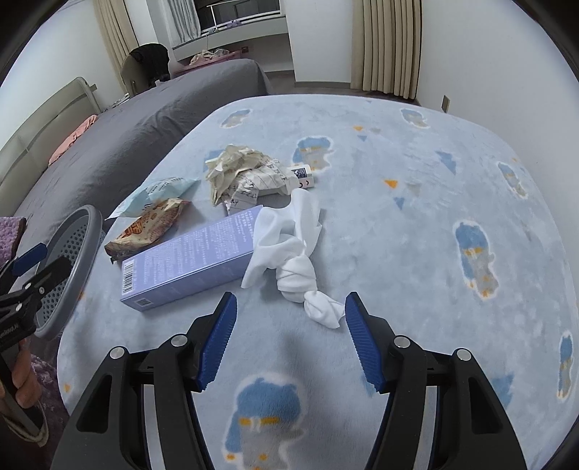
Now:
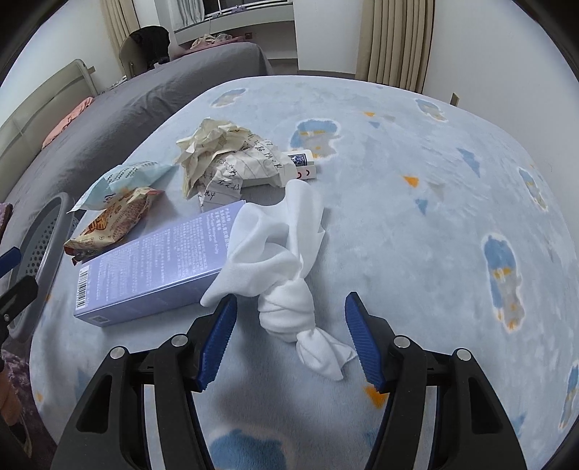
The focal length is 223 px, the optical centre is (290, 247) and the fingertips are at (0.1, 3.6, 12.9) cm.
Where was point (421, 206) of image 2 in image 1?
[398, 203]
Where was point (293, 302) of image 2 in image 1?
[301, 270]
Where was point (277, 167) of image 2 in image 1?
[283, 180]
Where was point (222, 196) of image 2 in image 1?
[243, 203]
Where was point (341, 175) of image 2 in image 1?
[334, 183]
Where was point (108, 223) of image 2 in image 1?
[144, 227]
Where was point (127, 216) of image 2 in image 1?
[162, 221]
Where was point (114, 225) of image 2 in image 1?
[151, 229]
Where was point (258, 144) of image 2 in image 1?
[268, 162]
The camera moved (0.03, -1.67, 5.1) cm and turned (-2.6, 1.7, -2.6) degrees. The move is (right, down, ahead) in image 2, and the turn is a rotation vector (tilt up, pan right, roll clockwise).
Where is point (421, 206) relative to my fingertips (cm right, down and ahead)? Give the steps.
Match in image 1: (398, 203)
Lens distortion: too large to triangulate
Depth ≈ 16.1 cm
Right of the camera ≈ 10.8 cm
Down from the camera ≈ -3.3 cm
Offset = (right, down, depth) - fingertips = (10.8, -3.3, 16.1) - (0.1, 3.6, 12.9) = (10.7, -6.9, 3.2) cm
Is that point where the fingertips would close? no
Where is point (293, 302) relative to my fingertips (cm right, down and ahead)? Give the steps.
Match in image 1: (301, 270)
Lens distortion: small
Corrected for the turn = (301, 270) rotated by (2.6, -1.7, 2.6) degrees = (294, 260)
Shift in y = 260 - 302 = -42 px
Pixels from centre = 260 - 247 = 13 px
Depth = (focal length * move down - pixels from centre * move ahead) / shift = (223 * (-1.67) - 13 * 5.1) / (-42) = (-372.41 - 66.3) / (-42) = -438.71 / (-42) = 10.4 cm
Right of the camera = (x - centre x) * depth / focal length = (293 - 290) * 10.4 / 223 = 0.1 cm
Down from the camera = (y - centre y) * depth / focal length = (302 - 247) * 10.4 / 223 = 2.6 cm
Offset = (right, down, depth) - fingertips = (0.1, 2.6, 10.4) - (0.1, 3.6, 12.9) = (0.0, -1.0, -2.5) cm
Is that point where the fingertips would close? maybe
